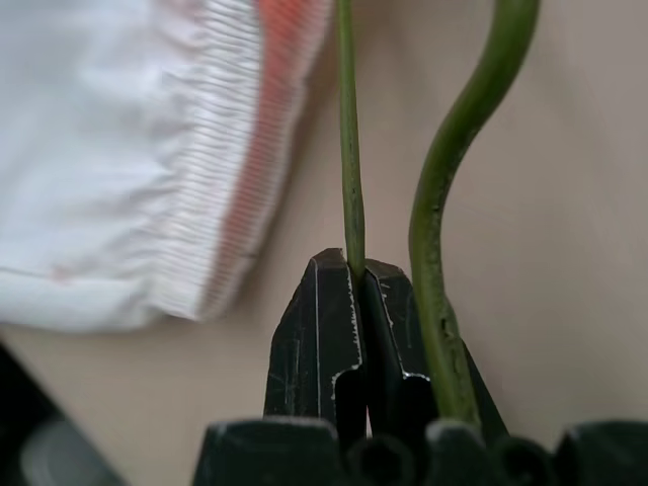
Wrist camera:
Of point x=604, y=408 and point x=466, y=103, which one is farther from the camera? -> point x=604, y=408
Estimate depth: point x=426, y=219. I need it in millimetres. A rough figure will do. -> 60
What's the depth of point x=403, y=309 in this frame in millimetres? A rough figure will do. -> 66
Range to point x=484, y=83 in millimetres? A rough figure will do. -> 59
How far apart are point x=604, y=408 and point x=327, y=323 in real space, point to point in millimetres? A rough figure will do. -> 146
